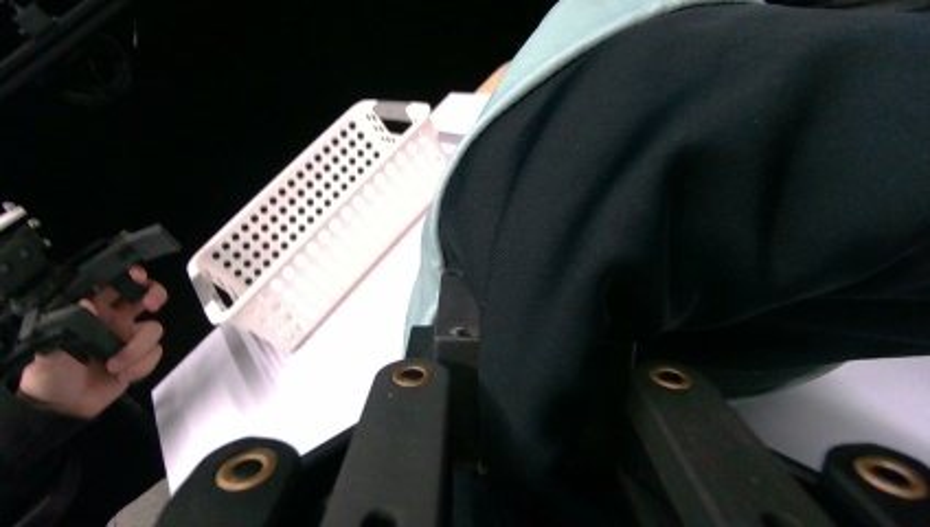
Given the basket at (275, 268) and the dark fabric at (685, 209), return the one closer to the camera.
the dark fabric
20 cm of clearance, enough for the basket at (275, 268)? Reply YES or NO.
NO
